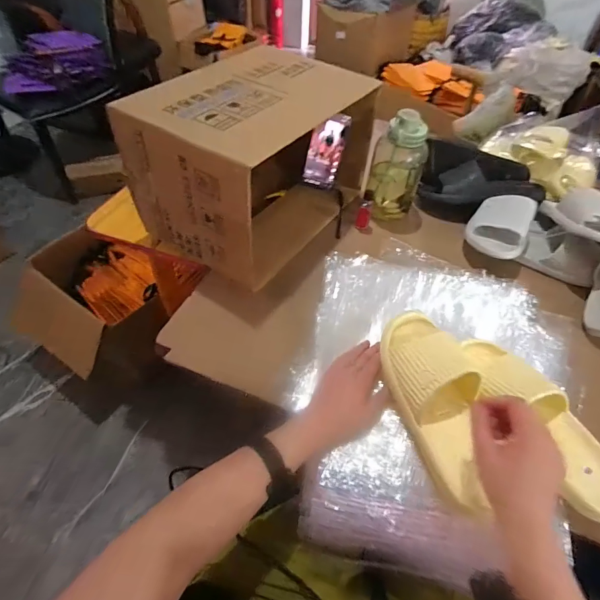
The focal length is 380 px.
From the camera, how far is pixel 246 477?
42.4cm

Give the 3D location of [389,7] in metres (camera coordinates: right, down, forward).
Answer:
(0.528, -1.716, 2.176)

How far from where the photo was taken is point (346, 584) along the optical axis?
520mm

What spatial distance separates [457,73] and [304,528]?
151.5 cm

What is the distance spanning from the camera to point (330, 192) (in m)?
0.85

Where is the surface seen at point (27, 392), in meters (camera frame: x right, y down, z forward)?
(-0.870, 0.295, 1.253)

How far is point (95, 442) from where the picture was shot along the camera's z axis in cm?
120.9

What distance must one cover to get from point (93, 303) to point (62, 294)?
26.5cm

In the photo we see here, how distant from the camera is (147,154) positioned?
61.7cm

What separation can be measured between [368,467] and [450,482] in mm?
99

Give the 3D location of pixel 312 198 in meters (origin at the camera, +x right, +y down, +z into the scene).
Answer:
(0.028, -0.226, 0.834)

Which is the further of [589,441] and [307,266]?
[307,266]

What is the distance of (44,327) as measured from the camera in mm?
1366

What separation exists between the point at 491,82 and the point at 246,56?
0.99m

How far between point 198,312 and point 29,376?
0.98 m

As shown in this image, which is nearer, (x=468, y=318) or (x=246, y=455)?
(x=246, y=455)

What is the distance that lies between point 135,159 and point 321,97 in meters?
0.34

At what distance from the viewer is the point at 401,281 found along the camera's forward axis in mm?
654

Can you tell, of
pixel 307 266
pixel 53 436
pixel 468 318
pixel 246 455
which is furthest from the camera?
pixel 53 436

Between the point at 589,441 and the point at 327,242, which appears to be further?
the point at 327,242

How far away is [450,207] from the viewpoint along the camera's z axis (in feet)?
2.73

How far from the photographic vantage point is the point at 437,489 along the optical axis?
45.4 centimetres

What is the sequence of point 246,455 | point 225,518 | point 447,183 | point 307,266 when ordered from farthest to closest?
point 447,183 → point 307,266 → point 246,455 → point 225,518
